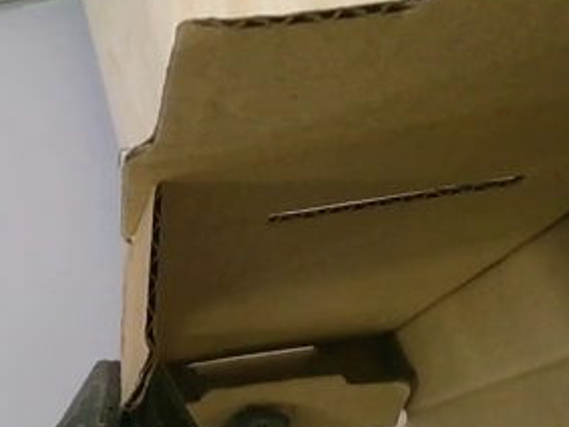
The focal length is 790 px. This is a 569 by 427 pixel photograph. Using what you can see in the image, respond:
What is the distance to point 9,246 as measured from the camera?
0.736m

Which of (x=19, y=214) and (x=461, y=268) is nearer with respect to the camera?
(x=461, y=268)

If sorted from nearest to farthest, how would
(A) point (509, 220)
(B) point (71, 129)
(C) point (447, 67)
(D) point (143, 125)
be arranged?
(C) point (447, 67)
(A) point (509, 220)
(D) point (143, 125)
(B) point (71, 129)

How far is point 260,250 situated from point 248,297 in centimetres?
2.5

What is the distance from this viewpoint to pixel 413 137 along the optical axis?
0.355ft

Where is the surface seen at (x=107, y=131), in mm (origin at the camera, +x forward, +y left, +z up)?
(788, 179, 83)

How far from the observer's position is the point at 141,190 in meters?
0.107

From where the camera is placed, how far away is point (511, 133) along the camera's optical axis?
0.113 meters

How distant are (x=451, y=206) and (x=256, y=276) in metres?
0.037

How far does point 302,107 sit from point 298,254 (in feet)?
0.169

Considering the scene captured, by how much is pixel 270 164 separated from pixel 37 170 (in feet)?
2.290

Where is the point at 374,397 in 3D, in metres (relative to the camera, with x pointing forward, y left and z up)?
(0.215, -0.024, -0.050)

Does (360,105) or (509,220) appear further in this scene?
(509,220)

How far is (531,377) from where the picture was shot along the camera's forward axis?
0.564 ft

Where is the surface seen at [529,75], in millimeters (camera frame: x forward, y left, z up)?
(99, -28, 16)

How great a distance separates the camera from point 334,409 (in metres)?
0.217

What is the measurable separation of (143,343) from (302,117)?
0.147ft

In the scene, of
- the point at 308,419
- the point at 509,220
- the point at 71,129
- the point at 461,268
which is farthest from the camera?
the point at 71,129

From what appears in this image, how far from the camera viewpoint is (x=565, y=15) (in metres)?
0.089

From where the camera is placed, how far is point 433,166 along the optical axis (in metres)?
0.118

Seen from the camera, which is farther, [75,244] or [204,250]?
[75,244]

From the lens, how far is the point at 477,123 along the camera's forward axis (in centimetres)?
10.8

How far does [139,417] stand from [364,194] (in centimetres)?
4.7
